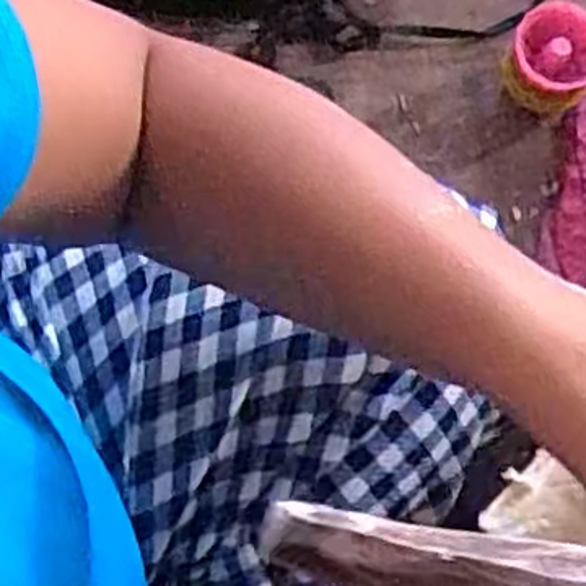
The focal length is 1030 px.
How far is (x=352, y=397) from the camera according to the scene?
47.9 centimetres

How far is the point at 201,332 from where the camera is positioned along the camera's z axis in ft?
1.569

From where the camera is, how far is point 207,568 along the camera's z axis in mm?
502

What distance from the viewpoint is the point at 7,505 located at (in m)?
0.304

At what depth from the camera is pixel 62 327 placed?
496 mm

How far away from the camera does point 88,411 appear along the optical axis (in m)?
0.484

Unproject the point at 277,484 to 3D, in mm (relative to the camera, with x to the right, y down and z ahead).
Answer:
(-7, 88, 486)

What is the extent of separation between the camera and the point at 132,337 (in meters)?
0.485

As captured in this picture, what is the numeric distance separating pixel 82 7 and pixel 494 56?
454 millimetres

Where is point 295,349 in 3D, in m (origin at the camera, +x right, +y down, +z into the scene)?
(0.001, 0.025, 0.472)

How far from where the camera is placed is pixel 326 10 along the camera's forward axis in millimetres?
742

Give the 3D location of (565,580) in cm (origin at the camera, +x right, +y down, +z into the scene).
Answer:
(5.4, 5.7, 21.0)

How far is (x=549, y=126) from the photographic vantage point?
28.82 inches
